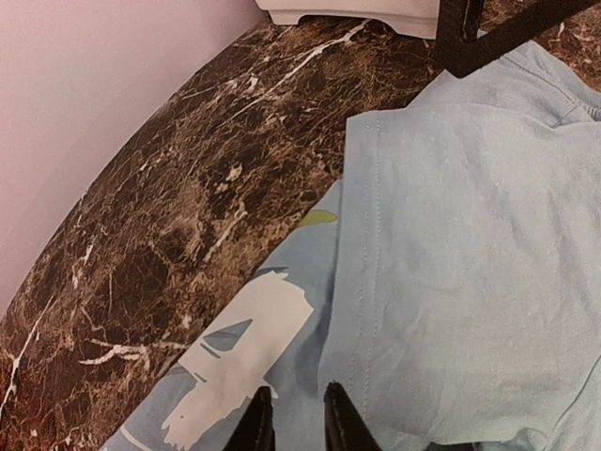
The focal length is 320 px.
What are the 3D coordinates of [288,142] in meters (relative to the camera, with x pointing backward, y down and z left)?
(-0.224, -0.060, 0.003)

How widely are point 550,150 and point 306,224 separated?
0.151 meters

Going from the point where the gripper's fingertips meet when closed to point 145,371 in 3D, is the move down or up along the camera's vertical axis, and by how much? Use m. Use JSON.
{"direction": "down", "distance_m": 0.039}

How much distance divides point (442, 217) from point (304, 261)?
0.074 meters

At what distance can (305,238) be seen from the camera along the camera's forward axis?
0.555 ft

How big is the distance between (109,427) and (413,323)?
206 mm

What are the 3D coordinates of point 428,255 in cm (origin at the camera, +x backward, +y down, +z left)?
(-14.3, 1.3, -6.4)

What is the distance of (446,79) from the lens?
192 millimetres

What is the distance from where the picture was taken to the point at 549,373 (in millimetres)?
94

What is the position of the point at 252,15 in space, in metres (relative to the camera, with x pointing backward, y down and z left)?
(-0.369, -0.285, 0.054)

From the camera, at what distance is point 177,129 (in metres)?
0.286

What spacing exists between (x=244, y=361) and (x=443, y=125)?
17.2cm

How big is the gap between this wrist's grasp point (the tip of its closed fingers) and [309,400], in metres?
0.048

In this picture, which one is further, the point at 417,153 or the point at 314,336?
the point at 417,153

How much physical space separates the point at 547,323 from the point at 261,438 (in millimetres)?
129

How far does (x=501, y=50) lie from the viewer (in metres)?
0.088

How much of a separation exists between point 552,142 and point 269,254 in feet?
0.604

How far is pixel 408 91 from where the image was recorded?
211 mm

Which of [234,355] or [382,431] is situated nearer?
[382,431]

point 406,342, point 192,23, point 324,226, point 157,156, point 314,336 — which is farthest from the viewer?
point 192,23

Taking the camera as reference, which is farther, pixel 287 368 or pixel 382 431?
pixel 287 368

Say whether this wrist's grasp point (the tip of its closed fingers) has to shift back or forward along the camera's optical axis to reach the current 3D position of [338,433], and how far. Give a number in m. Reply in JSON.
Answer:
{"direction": "back", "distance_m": 0.029}

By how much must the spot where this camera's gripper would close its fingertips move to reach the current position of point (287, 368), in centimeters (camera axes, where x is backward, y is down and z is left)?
(-5.1, 1.3, 0.5)

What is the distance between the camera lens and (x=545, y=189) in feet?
0.445

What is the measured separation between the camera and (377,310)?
0.452 feet

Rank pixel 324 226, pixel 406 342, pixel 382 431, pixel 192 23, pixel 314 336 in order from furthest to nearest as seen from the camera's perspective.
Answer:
pixel 192 23 → pixel 324 226 → pixel 314 336 → pixel 406 342 → pixel 382 431

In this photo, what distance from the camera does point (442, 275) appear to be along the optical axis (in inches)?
5.29
